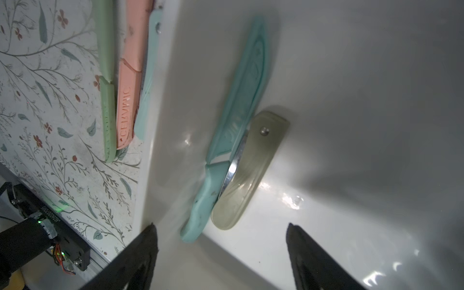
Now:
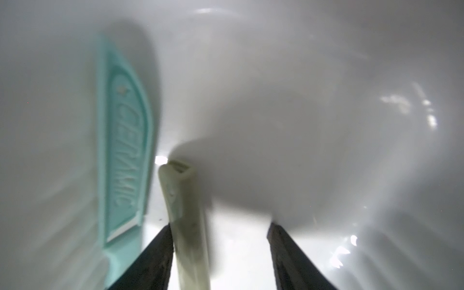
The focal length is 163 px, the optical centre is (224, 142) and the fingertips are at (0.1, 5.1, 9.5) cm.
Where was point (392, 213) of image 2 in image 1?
out of view
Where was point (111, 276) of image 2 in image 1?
[202, 194]
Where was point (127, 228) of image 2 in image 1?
[222, 160]
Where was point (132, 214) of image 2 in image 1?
[229, 149]
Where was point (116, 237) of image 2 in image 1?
[215, 163]
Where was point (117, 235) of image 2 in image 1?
[216, 162]
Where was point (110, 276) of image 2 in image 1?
[201, 193]
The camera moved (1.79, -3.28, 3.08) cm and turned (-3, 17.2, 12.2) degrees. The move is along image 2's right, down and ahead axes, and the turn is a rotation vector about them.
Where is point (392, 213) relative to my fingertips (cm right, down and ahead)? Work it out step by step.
In image 1: out of view, so can't triangulate
Depth by eye: about 7.8 cm
Right of the camera: about 8.1 cm
Down from the camera: about 3.2 cm
From the fingertips = (right, down, depth) - fingertips = (8.1, 3.2, 7.8) - (0.1, 5.1, 9.5) = (8.0, -1.9, -1.7) cm
Between the fingers? no
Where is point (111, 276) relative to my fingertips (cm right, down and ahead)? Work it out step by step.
In image 1: (202, 194)
Lens distortion: small
Without the rotation = (202, 194) rotated by (3, -17.2, -12.2) degrees = (162, 198)
Disparity in y = 198 - 276 = -78 px
Pixels from centre = 198 - 142 = 56 px
Depth = (focal length * move down - pixels from centre * move ahead) / disparity = (163 * (-3.28) - 56 * 3.08) / (-78) = (-534.64 - 172.48) / (-78) = -707.12 / (-78) = 9.1 cm
Right of the camera: about -6.3 cm
Down from the camera: about 7.0 cm
From the fingertips = (right, down, depth) - fingertips = (-6.3, 7.0, 9.1) - (0.1, 5.1, 9.5) = (-6.4, 1.9, -0.4) cm
Between the fingers? no
